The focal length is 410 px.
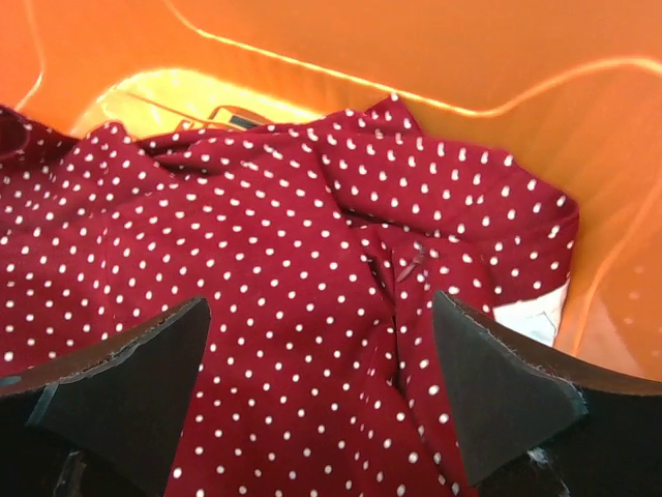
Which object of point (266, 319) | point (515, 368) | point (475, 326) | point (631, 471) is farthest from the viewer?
point (266, 319)

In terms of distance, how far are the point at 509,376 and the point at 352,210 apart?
18.3cm

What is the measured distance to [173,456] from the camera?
0.386 feet

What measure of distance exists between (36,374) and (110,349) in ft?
0.051

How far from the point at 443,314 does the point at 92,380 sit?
0.102 m

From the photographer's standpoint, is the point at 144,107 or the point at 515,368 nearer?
the point at 515,368

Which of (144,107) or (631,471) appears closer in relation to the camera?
(631,471)

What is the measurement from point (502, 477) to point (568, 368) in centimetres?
3.0

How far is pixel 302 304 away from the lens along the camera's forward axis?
0.234 metres

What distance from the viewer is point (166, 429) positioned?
112mm

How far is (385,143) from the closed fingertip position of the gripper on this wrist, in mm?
135

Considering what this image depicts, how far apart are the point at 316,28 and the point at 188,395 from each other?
203mm

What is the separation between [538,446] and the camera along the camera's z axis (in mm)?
73

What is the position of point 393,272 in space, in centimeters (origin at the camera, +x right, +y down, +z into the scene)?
(3.5, 1.2, 23.8)

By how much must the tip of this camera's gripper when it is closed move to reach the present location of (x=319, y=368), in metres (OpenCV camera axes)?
(-0.003, 0.047, 0.082)

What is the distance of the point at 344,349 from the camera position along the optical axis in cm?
23.1

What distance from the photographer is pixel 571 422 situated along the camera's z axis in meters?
0.063

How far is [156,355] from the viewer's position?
0.349 ft

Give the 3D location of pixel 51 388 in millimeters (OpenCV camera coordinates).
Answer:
(-48, 23, 69)

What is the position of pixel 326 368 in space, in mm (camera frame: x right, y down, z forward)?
(-4, 66, 231)

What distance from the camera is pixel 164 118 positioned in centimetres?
30.5

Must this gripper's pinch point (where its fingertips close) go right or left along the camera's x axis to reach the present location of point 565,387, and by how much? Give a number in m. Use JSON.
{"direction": "right", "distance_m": 0.043}

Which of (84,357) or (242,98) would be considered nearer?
(84,357)

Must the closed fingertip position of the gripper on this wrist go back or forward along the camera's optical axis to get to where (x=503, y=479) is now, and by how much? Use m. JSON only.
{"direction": "back", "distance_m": 0.060}

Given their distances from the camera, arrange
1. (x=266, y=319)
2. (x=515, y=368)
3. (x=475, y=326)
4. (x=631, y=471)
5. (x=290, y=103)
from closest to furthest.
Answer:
(x=631, y=471), (x=515, y=368), (x=475, y=326), (x=266, y=319), (x=290, y=103)

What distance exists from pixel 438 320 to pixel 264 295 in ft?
0.404

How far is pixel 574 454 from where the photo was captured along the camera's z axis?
6.3cm
